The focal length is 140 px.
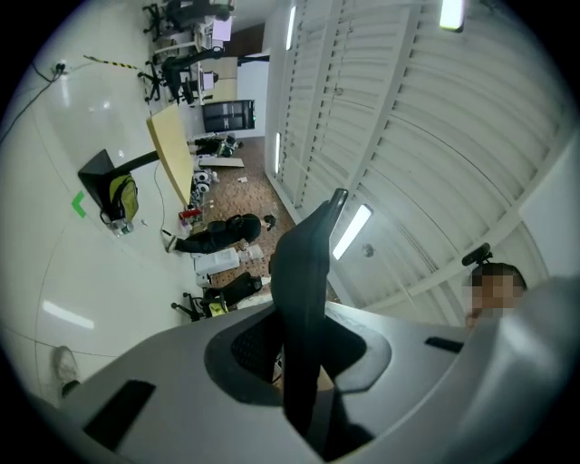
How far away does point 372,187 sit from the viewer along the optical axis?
178.8 centimetres

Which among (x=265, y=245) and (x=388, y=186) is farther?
(x=265, y=245)

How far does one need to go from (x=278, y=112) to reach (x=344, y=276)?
4893 mm

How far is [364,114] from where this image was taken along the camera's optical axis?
1.439 meters

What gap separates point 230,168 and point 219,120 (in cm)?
441.4

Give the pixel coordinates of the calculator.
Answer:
[304,290]

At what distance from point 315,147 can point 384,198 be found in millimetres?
1862

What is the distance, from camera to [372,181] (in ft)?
5.772

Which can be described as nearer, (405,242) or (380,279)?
(405,242)

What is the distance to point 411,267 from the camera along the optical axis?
149.7cm

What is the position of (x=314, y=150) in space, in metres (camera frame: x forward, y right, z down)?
(2.746, 0.485, -1.834)

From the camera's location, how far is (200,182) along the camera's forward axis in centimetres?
370.3

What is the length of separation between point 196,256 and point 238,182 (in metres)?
3.167

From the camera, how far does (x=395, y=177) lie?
1429 mm

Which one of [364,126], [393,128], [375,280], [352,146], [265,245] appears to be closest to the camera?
[393,128]

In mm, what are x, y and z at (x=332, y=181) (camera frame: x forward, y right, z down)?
(2563, 793, -1031)

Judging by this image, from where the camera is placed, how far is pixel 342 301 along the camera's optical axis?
260.3 centimetres

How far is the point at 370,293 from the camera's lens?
232.7 centimetres
